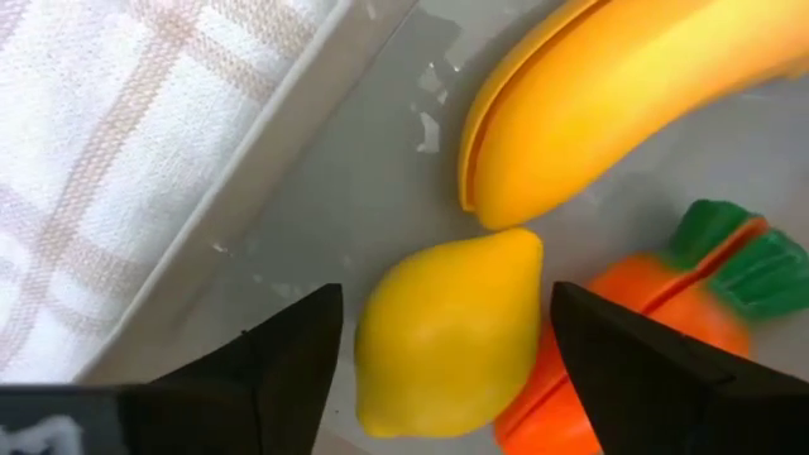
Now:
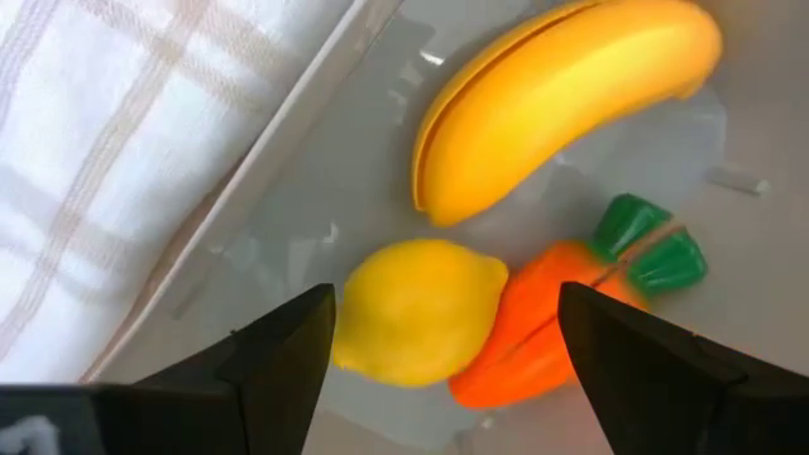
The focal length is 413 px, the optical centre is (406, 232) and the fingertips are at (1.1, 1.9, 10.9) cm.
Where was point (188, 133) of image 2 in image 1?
[199, 129]
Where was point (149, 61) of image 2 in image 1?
[153, 43]
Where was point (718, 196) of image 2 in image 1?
out of view
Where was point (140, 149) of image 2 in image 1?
[142, 150]
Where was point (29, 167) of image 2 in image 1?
[12, 173]
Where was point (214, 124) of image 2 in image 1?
[229, 118]
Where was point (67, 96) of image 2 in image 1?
[56, 86]
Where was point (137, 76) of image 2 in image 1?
[138, 61]
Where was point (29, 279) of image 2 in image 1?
[15, 306]
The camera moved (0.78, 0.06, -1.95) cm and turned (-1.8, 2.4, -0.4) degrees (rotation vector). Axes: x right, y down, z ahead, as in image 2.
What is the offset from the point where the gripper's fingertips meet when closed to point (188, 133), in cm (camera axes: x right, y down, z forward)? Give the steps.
In image 1: (199, 129)
Lens distortion: small
With the camera's turn undone = (199, 129) rotated by (1.8, -2.4, 0.4) degrees = (176, 111)
Parallax in y = 111 - 133 = -22 px
Pixels from centre = 111 - 232 = -121 px
Depth = (focal length · move down - pixels from centre · move ahead) / parallax = (413 · 0.06 - (-121) · (-1.95)) / (-22) = (24.78 - 235.95) / (-22) = -211.17 / (-22) = 9.6 cm
Right of the camera = (x - centre x) · depth / focal length = (188 - 406) · 9.6 / 413 = -5.1 cm
Down from the camera = (y - centre y) · depth / focal length = (133 - 232) · 9.6 / 413 = -2.3 cm
Offset = (right, down, depth) - fingertips = (-5.1, -2.3, 9.6) - (1.1, 1.9, 10.9) = (-6.2, -4.2, -1.3) cm
Is that point where the fingertips would close? no
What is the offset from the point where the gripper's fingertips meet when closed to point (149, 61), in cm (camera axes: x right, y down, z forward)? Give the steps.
In image 1: (153, 43)
Lens distortion: small
With the camera's turn undone = (153, 43) rotated by (1.8, -2.4, 0.4) degrees = (126, 20)
Parallax in y = 20 - 61 = -41 px
Pixels from centre = 20 - 232 = -212 px
Depth = (focal length · move down - pixels from centre · move ahead) / parallax = (413 · 0.06 - (-212) · (-1.95)) / (-41) = (24.78 - 413.4) / (-41) = -388.62 / (-41) = 9.5 cm
Right of the camera = (x - centre x) · depth / focal length = (149 - 406) · 9.5 / 413 = -5.9 cm
Down from the camera = (y - centre y) · depth / focal length = (61 - 232) · 9.5 / 413 = -3.9 cm
Offset = (right, down, depth) - fingertips = (-5.9, -3.9, 9.5) - (1.1, 1.9, 10.9) = (-7.0, -5.8, -1.4) cm
Is that point where the fingertips would close? no
